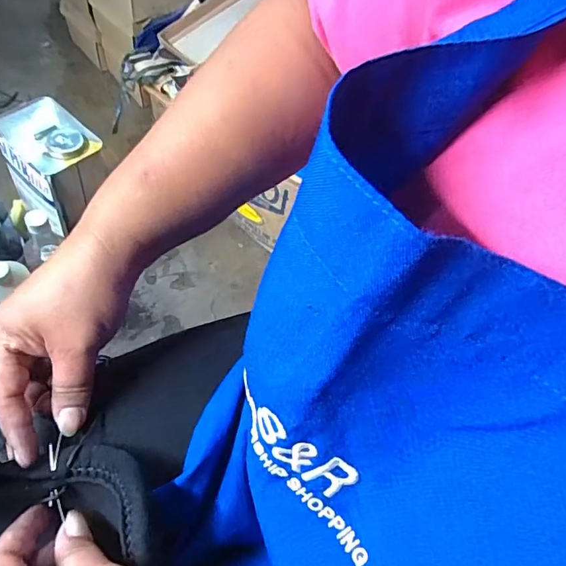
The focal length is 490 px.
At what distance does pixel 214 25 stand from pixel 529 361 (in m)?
1.048

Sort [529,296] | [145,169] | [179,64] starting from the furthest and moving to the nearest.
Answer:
[179,64], [145,169], [529,296]

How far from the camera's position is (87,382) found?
10.92 inches

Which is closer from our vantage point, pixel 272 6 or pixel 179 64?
pixel 272 6

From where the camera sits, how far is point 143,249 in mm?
285

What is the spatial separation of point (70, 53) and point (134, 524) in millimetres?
1293

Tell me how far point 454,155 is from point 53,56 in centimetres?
131.4

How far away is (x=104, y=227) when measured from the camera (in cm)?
27.2

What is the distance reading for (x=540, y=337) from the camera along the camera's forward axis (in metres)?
0.131

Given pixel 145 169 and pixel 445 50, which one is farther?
pixel 145 169

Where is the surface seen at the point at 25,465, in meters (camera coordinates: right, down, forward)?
(-0.147, 0.103, 0.255)

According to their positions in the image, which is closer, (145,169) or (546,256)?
(546,256)

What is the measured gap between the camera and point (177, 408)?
30.3cm

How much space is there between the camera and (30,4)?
4.363 ft

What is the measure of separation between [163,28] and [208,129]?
0.819 meters

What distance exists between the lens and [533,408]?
137 mm

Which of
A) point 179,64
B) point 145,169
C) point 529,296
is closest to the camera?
point 529,296

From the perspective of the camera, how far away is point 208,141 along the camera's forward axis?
0.280 meters

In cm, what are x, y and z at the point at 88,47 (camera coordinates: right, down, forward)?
(-47.4, -55.0, 115.4)

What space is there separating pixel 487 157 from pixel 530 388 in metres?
0.069

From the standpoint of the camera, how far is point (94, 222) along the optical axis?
0.901ft

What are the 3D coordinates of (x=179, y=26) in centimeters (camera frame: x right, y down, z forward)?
(-21.6, -49.5, 97.9)

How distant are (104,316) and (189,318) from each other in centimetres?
58.2
